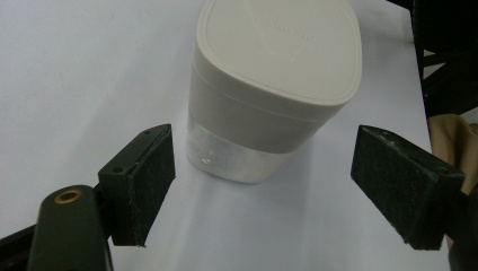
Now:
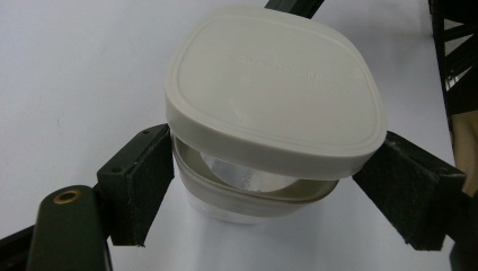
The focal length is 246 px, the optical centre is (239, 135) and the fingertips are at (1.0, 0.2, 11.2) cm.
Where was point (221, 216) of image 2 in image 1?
[217, 170]
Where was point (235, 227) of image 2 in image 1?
[229, 184]
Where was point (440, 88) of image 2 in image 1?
[419, 89]
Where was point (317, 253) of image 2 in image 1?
[305, 215]
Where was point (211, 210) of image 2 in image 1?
[208, 164]
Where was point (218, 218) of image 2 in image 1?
[213, 174]
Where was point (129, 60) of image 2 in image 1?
[134, 28]
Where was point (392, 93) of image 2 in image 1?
[377, 90]
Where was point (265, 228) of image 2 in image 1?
[257, 187]
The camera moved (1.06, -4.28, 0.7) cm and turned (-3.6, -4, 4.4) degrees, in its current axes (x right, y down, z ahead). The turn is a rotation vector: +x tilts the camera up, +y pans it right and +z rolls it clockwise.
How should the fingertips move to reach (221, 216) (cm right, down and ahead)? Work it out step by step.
Match in image 1: (217, 170)
Lens distortion: small
With the camera's turn undone = (217, 170) rotated by (3.6, 4, -4.4) degrees = (236, 155)
Shift in y = 155 - 216 = -61 px
Pixels from centre = 155 - 135 = 20 px
Depth = (focal length * move down - pixels from centre * move ahead) / shift = (246 * (-4.28) - 20 * 0.7) / (-61) = (-1052.88 - 14) / (-61) = -1066.88 / (-61) = 17.5 cm
Right of the camera = (x - centre x) * depth / focal length = (221 - 239) * 17.5 / 246 = -1.3 cm
Down from the camera = (y - centre y) * depth / focal length = (216 - 135) * 17.5 / 246 = 5.8 cm
Offset = (right, down, depth) - fingertips = (-1.3, 5.8, 17.5) - (1.0, 0.2, 11.2) = (-2.3, 5.6, 6.3) cm
If I closed now, would that point be between the fingertips? no
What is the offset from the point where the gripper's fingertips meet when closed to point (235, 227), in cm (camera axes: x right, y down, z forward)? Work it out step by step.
Match in image 1: (229, 184)
Lens distortion: small
With the camera's turn undone = (229, 184) rotated by (3.6, 4, -4.4) degrees = (249, 168)
Shift in y = 168 - 227 = -59 px
Pixels from centre = 168 - 135 = 33 px
Depth = (focal length * move down - pixels from centre * move ahead) / shift = (246 * (-4.28) - 33 * 0.7) / (-59) = (-1052.88 - 23.1) / (-59) = -1075.98 / (-59) = 18.2 cm
Right of the camera = (x - centre x) * depth / focal length = (235 - 239) * 18.2 / 246 = -0.3 cm
Down from the camera = (y - centre y) * depth / focal length = (227 - 135) * 18.2 / 246 = 6.8 cm
Offset = (right, down, depth) - fingertips = (-0.3, 6.8, 18.2) - (1.0, 0.2, 11.2) = (-1.3, 6.6, 7.0) cm
If I closed now, would that point be between the fingertips? no
